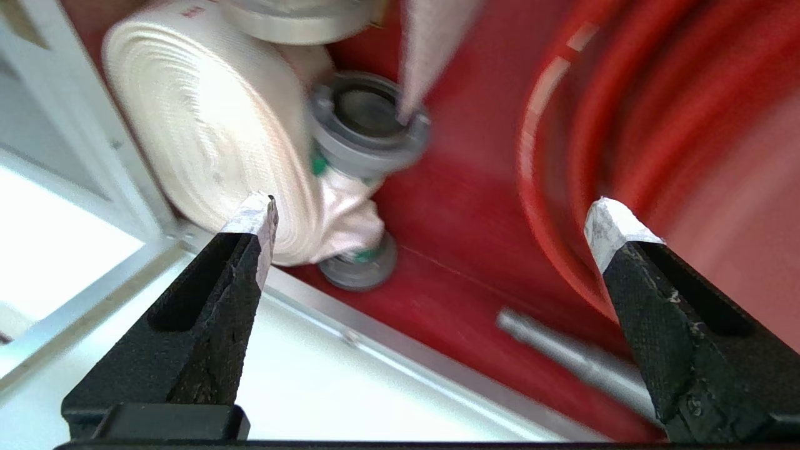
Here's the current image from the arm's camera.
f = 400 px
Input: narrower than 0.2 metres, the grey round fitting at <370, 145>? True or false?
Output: true
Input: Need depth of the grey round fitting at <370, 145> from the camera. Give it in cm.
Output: 33.7 centimetres or so.
